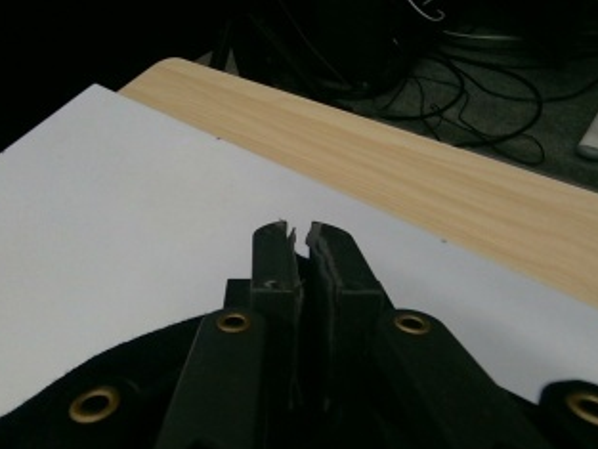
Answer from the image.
### Compare the spot at column 423, row 178 with the spot at column 262, row 83: which one is closer to the camera? Answer in a sentence.
Checking the spot at column 423, row 178 against the spot at column 262, row 83, the one with less depth is the spot at column 423, row 178.

### Say the depth of the spot at column 396, row 184. Answer in a sentence.
Measured from the camera, the spot at column 396, row 184 is 12.7 in away.

### Do you think the spot at column 486, row 41 or the spot at column 176, row 421 is closer to the camera? Answer in a sentence.
Looking at the spot at column 486, row 41 and the spot at column 176, row 421, the camera sits closer to the spot at column 176, row 421.

### Give an estimate of the distance between the spot at column 209, row 186 and the spot at column 486, row 41. Answer in a sentence.
The distance separating the spot at column 209, row 186 and the spot at column 486, row 41 is roughly 60.0 in.

### Tell me the distance from the camera to the spot at column 98, row 138. Answer in a sentence.
Looking through the camera, the spot at column 98, row 138 is about 15.0 in away.

### please estimate depth for the spot at column 209, row 186
Answer in a sentence.
Looking through the camera, the spot at column 209, row 186 is about 12.6 in away.

